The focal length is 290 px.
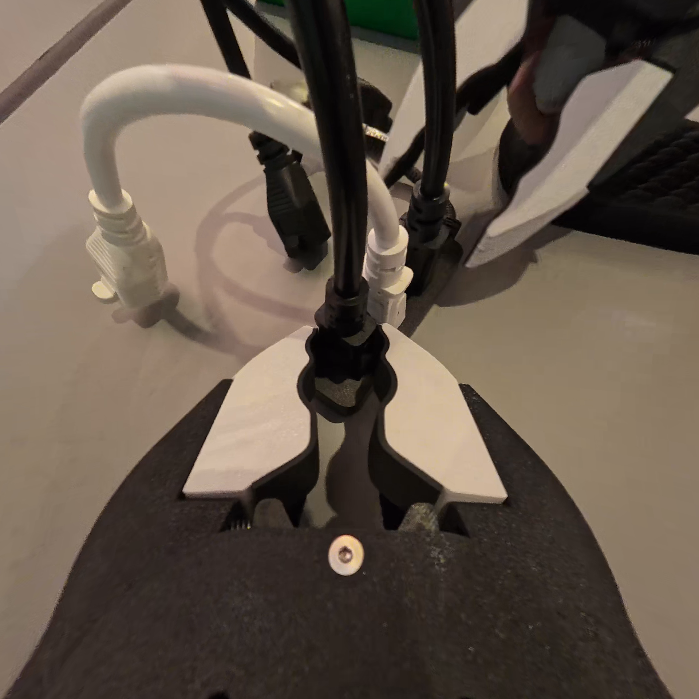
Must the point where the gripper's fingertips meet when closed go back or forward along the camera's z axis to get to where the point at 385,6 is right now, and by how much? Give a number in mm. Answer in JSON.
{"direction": "forward", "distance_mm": 134}

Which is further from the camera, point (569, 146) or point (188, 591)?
point (569, 146)

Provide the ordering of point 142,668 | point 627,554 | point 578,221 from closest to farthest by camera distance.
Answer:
point 142,668
point 627,554
point 578,221

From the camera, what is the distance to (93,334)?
0.167 metres

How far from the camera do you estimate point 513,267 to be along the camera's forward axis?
199mm

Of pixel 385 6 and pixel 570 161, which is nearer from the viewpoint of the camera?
pixel 570 161

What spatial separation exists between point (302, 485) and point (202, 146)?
0.872ft

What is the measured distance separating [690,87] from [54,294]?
31.4cm

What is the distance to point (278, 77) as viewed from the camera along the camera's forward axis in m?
0.264

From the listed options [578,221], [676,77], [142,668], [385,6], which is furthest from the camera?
[385,6]

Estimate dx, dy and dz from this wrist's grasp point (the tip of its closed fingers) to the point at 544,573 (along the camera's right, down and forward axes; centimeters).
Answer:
(3.5, 4.7, -9.3)

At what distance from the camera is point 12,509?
13.4 cm

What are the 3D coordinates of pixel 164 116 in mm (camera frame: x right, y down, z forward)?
(-151, -189, 238)

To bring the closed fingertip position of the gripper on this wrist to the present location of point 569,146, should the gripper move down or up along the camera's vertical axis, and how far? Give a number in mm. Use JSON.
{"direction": "up", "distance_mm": 76}

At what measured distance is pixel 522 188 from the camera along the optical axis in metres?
0.132

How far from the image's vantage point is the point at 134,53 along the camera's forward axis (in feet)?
0.873

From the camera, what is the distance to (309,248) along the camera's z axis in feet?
0.594

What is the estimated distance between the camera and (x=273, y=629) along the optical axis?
4.1cm

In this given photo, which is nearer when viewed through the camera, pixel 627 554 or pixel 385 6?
pixel 627 554

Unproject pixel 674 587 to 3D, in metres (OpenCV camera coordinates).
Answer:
(0.150, 0.110, 0.135)

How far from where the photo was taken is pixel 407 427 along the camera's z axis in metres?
0.078

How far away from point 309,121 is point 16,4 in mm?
482

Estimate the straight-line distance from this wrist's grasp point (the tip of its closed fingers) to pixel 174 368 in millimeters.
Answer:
99

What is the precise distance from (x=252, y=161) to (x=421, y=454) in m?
0.245

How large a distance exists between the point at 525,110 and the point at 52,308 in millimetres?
291

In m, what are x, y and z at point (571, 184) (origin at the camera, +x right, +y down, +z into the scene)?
(0.095, -0.071, 0.126)
